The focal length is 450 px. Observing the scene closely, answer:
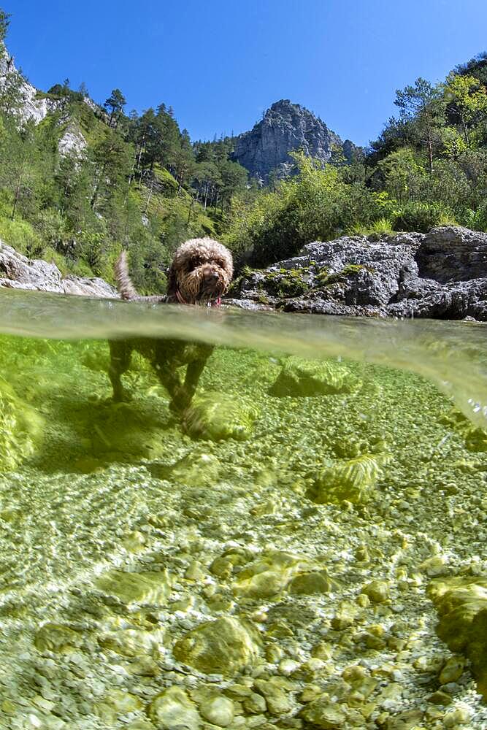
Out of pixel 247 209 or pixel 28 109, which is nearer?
pixel 247 209

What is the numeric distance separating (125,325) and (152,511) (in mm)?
3496

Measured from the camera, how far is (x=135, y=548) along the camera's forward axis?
4.68 feet

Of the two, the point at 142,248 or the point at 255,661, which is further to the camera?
the point at 142,248

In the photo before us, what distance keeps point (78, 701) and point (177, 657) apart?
8.9 inches

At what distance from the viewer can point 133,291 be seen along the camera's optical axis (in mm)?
7273

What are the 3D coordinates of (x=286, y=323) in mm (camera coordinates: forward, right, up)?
(8047, 764, 731)

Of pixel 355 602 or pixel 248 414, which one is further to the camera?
pixel 248 414

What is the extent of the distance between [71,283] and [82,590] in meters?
30.7

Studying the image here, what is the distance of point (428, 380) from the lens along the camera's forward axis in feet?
10.0

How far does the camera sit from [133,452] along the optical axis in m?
2.11

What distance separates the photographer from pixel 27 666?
0.95m

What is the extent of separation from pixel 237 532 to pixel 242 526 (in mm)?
41

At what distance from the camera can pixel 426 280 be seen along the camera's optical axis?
1488 centimetres

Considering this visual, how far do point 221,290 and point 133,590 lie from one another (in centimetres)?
539

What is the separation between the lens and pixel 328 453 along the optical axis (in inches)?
84.3

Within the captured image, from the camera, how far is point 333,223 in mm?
24250

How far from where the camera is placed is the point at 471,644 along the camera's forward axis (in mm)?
1021

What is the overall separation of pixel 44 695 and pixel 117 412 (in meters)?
1.73

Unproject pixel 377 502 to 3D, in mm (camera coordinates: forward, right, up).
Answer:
(1693, 498, -513)

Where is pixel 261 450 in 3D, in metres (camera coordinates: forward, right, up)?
(2.18, 0.09, -0.41)

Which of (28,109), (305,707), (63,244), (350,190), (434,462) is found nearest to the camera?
(305,707)

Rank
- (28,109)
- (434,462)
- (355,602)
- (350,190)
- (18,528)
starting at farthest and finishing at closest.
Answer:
(28,109) → (350,190) → (434,462) → (18,528) → (355,602)
